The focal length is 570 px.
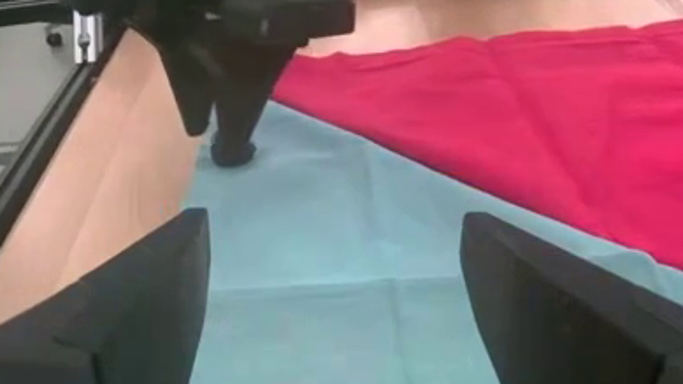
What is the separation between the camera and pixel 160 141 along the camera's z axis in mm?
389

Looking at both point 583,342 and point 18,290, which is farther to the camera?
point 18,290

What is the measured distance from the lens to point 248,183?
343mm

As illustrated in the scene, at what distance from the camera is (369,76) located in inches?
16.51

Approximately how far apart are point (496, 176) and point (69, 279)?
23.9 cm

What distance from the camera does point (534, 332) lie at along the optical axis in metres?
0.088

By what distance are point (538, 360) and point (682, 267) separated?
22.0 cm

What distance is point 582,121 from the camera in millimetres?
358

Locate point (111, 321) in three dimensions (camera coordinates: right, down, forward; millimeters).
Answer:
(-26, 14, 62)

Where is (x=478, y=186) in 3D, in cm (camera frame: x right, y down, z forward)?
(7.4, -0.4, 32.0)

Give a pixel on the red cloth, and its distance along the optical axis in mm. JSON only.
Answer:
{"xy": [624, 135], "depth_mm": 347}

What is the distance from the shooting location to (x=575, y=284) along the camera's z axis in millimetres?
79

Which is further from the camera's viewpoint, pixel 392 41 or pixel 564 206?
pixel 392 41

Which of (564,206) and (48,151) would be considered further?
(48,151)

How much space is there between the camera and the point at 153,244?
85 millimetres

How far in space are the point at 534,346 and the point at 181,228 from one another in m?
0.057

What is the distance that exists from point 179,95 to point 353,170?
11.4 cm

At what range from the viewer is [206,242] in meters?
0.098
